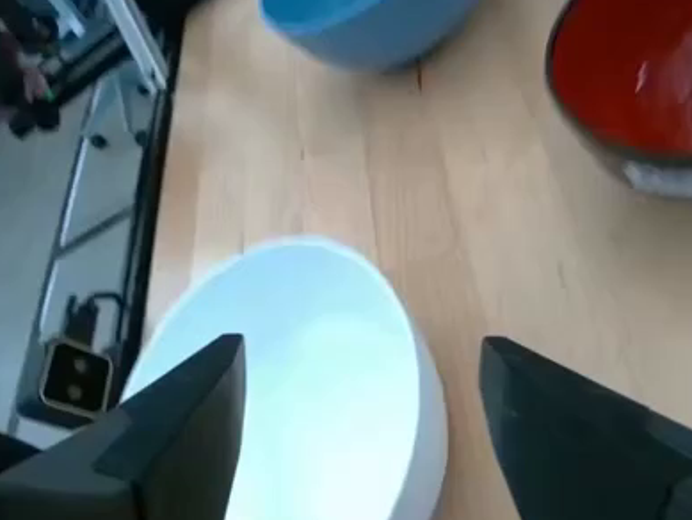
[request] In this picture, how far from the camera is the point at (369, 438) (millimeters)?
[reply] about 260 mm
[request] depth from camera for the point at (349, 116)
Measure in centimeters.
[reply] about 38.2 cm
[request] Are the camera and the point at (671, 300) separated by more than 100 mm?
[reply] yes
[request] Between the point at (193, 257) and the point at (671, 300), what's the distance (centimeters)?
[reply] about 29.7 cm
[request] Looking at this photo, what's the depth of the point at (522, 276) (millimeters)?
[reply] about 257 mm
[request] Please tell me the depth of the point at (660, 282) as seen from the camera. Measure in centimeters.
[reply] about 22.5 cm
